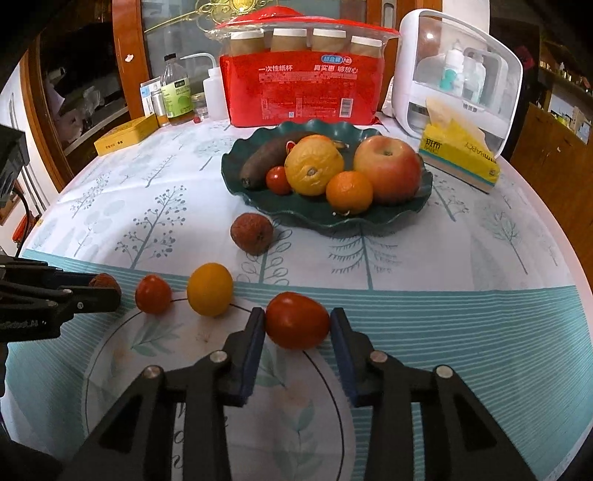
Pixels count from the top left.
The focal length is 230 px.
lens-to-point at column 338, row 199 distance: 0.181 m.
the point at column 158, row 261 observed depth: 0.177 m.
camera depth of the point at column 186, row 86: 0.387 m.
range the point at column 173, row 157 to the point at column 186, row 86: 0.266 m.
